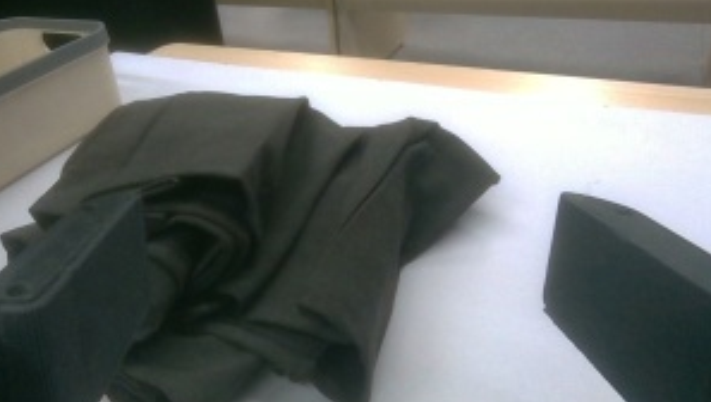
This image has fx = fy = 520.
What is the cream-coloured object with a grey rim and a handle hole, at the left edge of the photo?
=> A storage bin
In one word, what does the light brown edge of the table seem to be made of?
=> Wood
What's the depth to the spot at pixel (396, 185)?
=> 0.294 m
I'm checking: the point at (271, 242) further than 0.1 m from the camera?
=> yep
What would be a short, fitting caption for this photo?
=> Crumpled dark cloth between gripper jaws
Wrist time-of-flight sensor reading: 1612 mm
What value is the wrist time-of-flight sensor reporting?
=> The wrist time-of-flight sensor is reporting 1612 mm.
